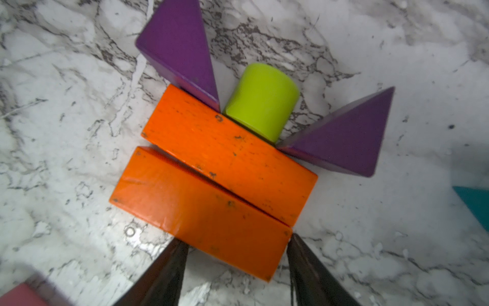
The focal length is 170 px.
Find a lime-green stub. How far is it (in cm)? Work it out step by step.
Pixel: (260, 102)
Edge pixels: (236, 86), (290, 114)
Span in the image = √((290 − 236)² + (114 − 86)²) = 61 px
Actual span ≈ 3.3 cm
Distance from the camera = focal length × actual span / span in the image = 170 × 3.3 / 61 = 9.2 cm
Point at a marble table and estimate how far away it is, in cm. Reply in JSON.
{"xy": [65, 132], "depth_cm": 9.5}
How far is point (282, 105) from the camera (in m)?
0.09
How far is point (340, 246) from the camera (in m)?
0.10
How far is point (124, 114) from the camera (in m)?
0.10
